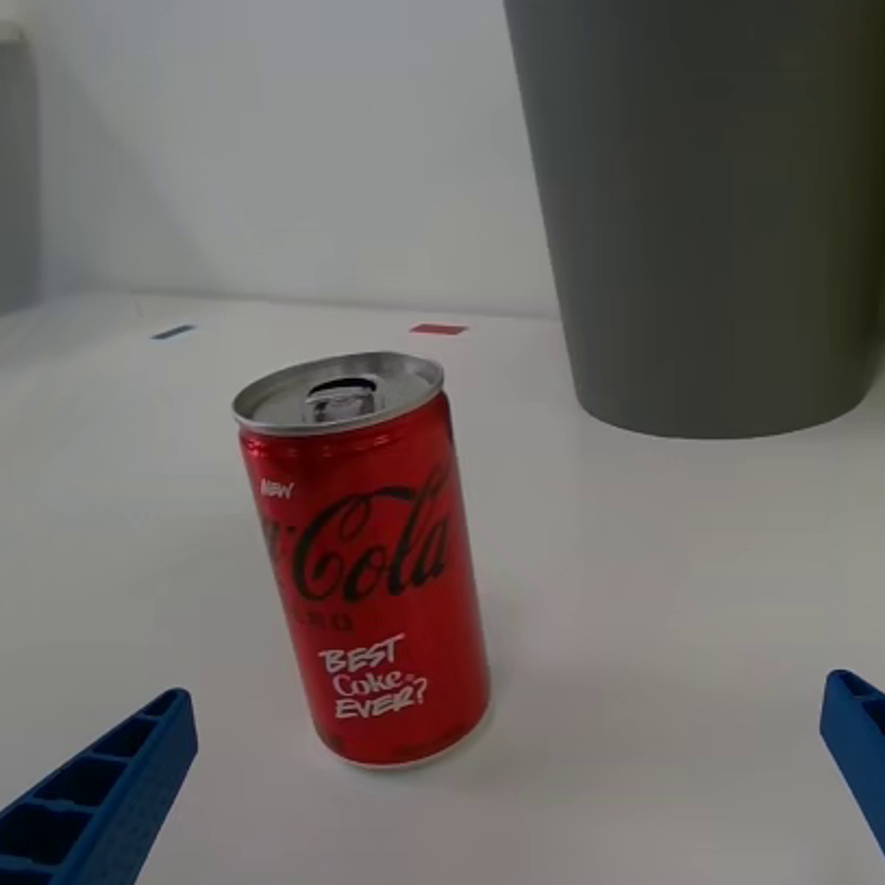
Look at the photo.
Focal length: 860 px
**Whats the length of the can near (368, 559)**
About 10.8 cm

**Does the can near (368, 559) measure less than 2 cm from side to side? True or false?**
False

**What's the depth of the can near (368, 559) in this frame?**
About 20.0 cm

